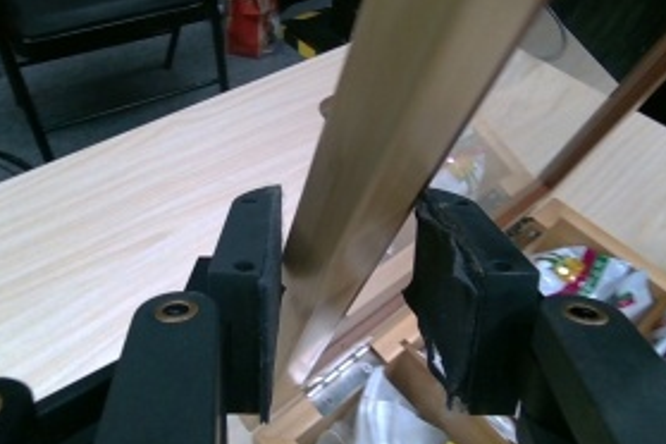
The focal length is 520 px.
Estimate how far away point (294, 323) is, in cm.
12.8
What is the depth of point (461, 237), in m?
0.084
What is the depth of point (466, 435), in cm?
22.6
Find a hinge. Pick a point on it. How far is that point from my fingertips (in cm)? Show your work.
Where the fingertips would meet: pixel (351, 239), depth: about 11.4 cm
Hinge: pixel (330, 390), depth: about 22.3 cm
Forward = object depth - fingertip depth = 22.3 - 11.4 = 10.9 cm
Right of the fingertips: about 0.0 cm
Down from the fingertips: about 7.2 cm
Straight-line distance = sqrt(forward^2 + right^2 + down^2) = sqrt(10.9^2 + 0.0^2 + 7.2^2) = 13.1 cm
